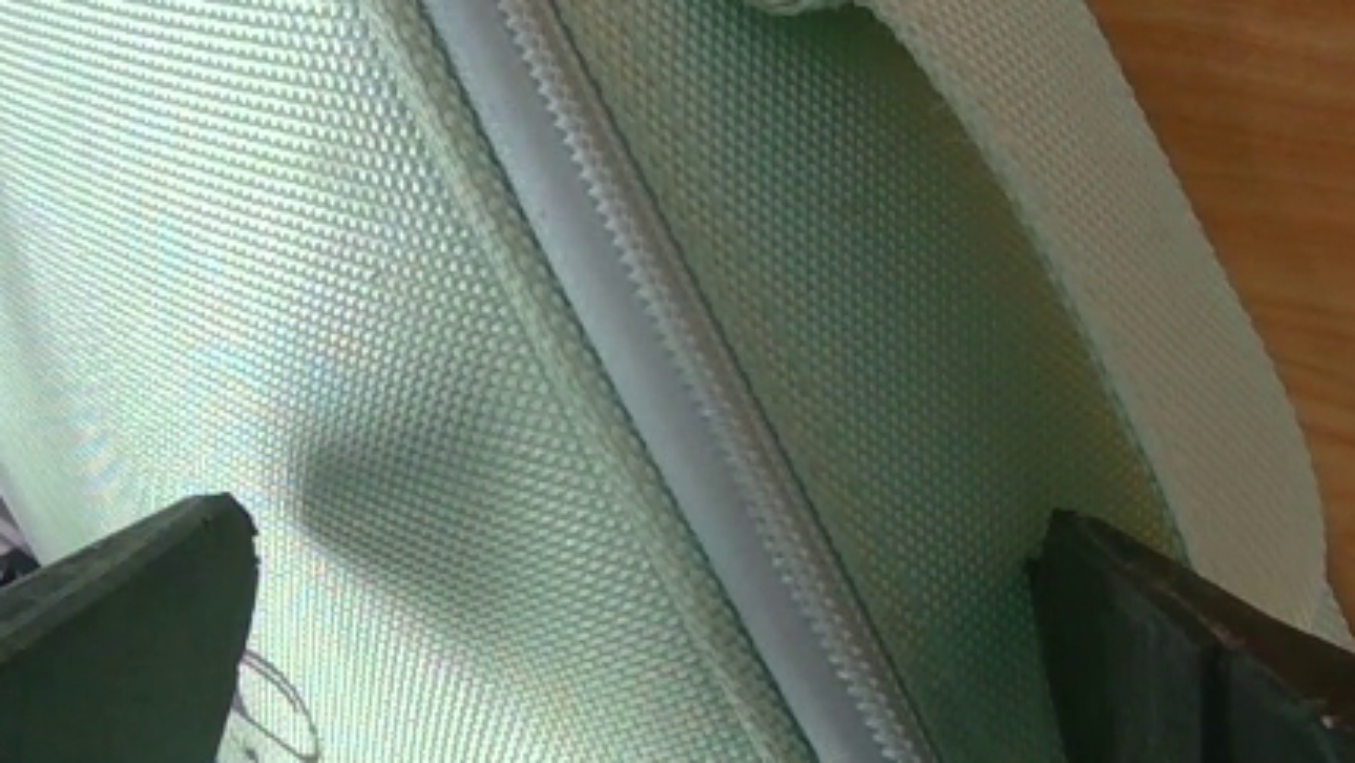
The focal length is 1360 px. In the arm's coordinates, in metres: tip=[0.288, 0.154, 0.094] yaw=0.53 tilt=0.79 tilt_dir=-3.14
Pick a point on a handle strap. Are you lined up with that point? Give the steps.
Handle strap: at (1076, 162)
Going straight down, the gripper lands at: (638, 534)
Error right in the image ≈ 0.030 m
Error up in the image ≈ 0.041 m
Image right, in the arm's axes = (cos(yaw), sin(yaw)) = (cos(0.53), sin(0.53)) = (0.863, 0.506)
Image up, in the arm's axes = (-sin(yaw), cos(yaw)) = (-0.506, 0.863)
Move = error right · image right + error up · image up = 0.030 · (0.863, 0.506) + 0.041 · (-0.506, 0.863) = (0.005, 0.051) m
New position = tip + move = (0.288, 0.154) + (0.005, 0.051) = (0.293, 0.205) m
Length of the move = √(0.005² + 0.051²) = 0.051 m
Lined up (within 0.02 m)? 0.051 ≥ 0.02, so no
